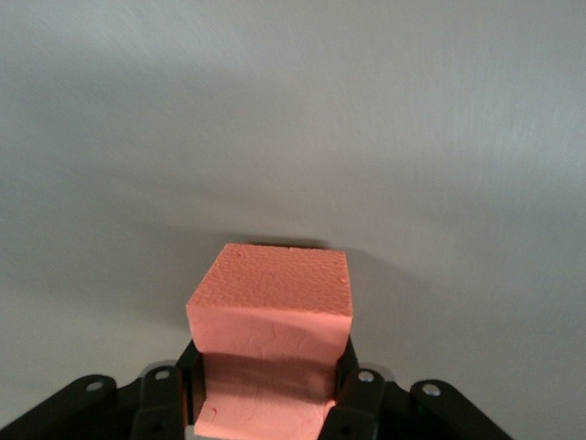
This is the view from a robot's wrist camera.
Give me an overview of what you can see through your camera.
An orange-pink block with a rough-textured top sits at the bottom of the view, between two black gripper fingers. Behind it is a plain, smooth grey surface with soft shadows and faint reflections. Nothing else stands out in the scene.
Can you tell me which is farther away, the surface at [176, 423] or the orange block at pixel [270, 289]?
the orange block at pixel [270, 289]
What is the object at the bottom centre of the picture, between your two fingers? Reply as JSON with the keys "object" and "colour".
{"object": "block", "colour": "orange-pink"}
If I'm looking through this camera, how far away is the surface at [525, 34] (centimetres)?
~14.7 cm
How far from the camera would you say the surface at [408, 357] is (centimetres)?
~20.0 cm
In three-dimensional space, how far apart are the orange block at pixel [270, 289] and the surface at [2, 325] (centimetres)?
~19.5 cm
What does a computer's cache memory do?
It keeps frequently used data close to the processor so that it can be accessed more quickly.
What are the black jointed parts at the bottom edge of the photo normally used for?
They are gripper fingers, used for grasping and holding objects.
